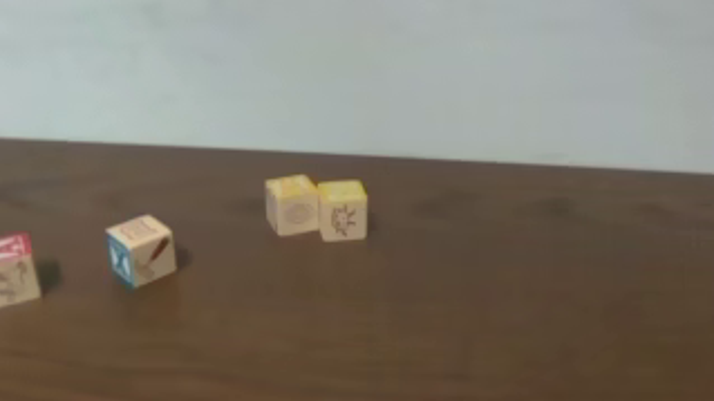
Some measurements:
[request] If this photo were rotated 90 degrees clockwise, would the blue-faced cube @ column 142, row 238 end up nearer the bottom or top?
[reply] top
[request] Counting pixel columns from the left edge, does the blue-faced cube @ column 142, row 238 come before the middle column?
[reply] yes
